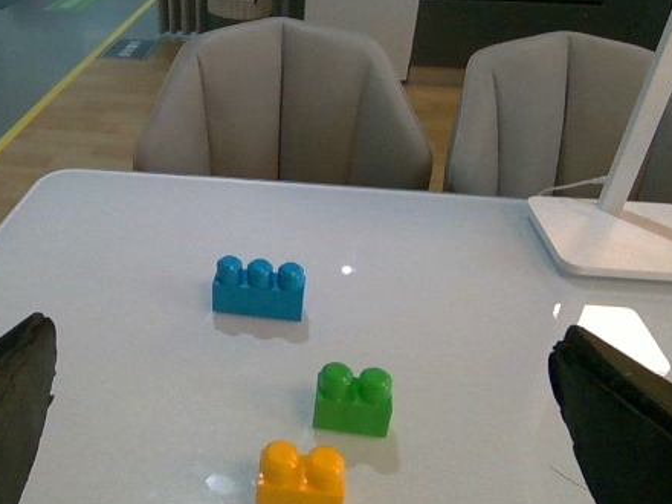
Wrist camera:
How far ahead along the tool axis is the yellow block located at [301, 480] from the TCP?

That'd be 0.199m.

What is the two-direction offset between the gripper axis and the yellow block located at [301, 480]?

0.031m to the right and 0.310m down.

